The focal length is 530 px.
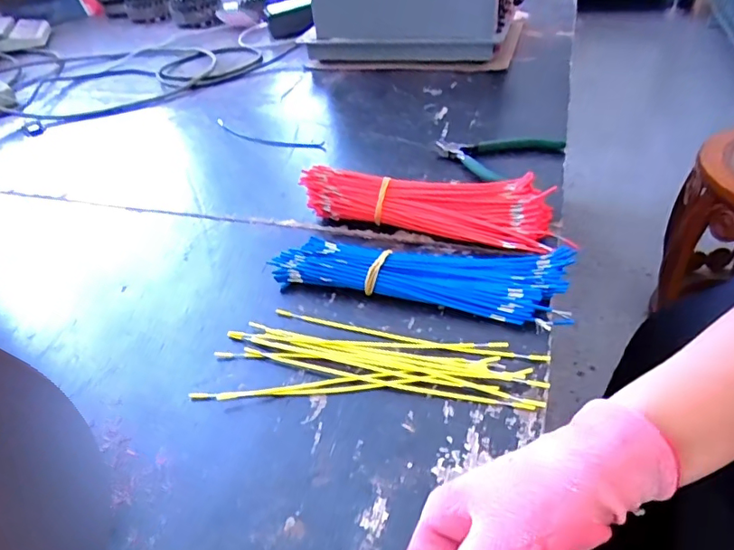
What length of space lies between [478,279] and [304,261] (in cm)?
15.9

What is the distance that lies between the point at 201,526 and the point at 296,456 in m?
0.072

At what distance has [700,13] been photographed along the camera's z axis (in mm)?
2123

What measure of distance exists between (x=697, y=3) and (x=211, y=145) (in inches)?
88.67

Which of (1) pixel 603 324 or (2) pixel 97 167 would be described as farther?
(1) pixel 603 324

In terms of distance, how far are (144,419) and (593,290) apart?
1.054 m

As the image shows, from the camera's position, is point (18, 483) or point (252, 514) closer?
point (18, 483)

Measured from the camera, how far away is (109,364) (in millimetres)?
444

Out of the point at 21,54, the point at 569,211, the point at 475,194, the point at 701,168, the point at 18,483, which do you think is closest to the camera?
the point at 18,483

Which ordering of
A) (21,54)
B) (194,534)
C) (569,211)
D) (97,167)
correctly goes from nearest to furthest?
(194,534) → (97,167) → (21,54) → (569,211)

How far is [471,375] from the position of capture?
39.1 centimetres

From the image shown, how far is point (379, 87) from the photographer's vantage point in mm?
833

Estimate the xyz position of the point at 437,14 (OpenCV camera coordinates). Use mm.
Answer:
(148, -549, 1114)

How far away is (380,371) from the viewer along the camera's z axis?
40.6cm

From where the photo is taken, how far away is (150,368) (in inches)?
17.01

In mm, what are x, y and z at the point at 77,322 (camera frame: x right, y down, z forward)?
(-268, 44, 488)

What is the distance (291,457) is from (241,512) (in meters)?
0.047

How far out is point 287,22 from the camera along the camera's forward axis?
101.8cm

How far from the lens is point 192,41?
107.1 centimetres

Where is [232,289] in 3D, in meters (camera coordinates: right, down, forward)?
(-0.128, 0.014, 0.504)

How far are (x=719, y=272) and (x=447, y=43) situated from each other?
798mm

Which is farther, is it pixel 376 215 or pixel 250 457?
pixel 376 215

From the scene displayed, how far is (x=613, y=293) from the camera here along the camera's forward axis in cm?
119.1
